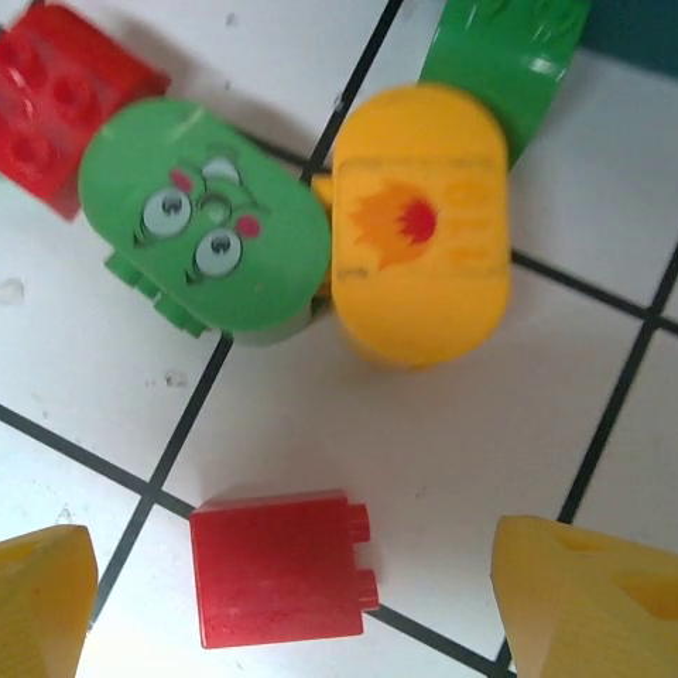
**Question:** If a scanner moves across this frame left to right, which of the yellow flame brick seen at [417, 228] or the red cube seen at [277, 571] gets scanned earlier?
**Answer:** the red cube

**Question:** So that the arms' paths don't cross, which object should the left-hand arm in the image handle, the yellow flame brick seen at [417, 228] or the green face brick seen at [208, 233]?
**Answer:** the green face brick

**Question:** Is more or less of the green face brick seen at [208, 233] found on the photo's right half than on its left half?
**Answer:** less

